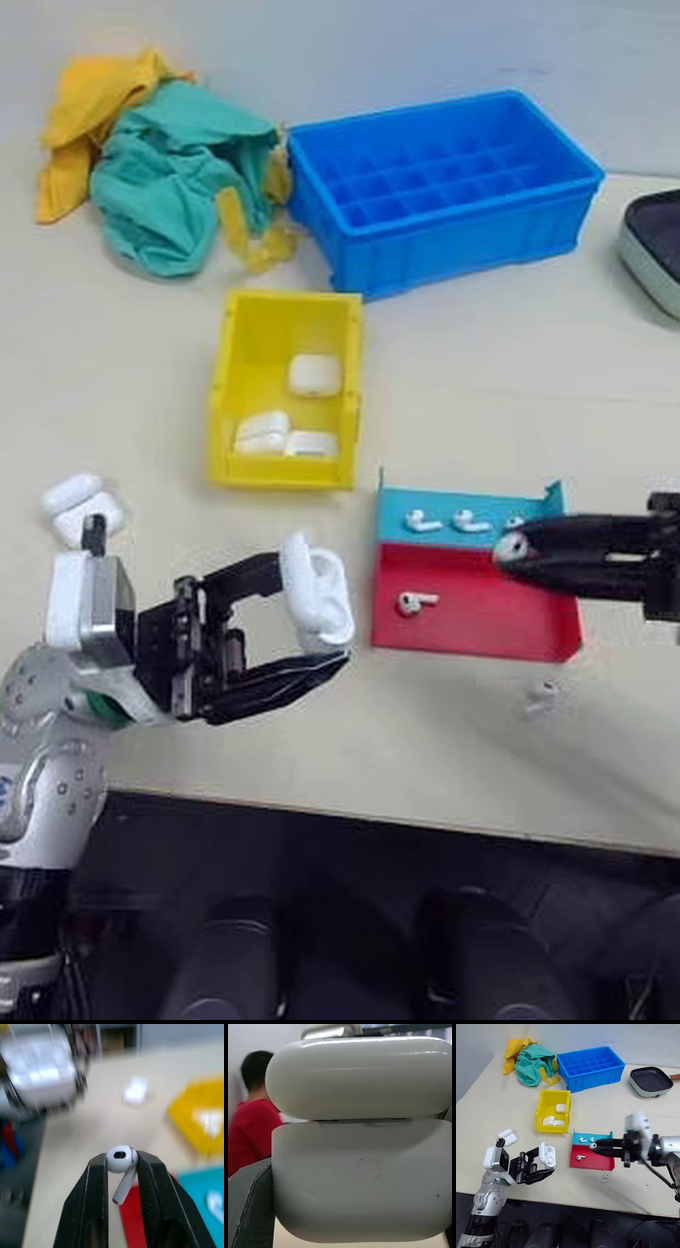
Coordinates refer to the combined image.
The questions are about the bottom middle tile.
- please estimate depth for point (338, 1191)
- 9 cm
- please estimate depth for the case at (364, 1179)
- 9 cm
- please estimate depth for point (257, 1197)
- 8 cm
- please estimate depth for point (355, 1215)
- 8 cm
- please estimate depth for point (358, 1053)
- 8 cm
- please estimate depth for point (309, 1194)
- 9 cm
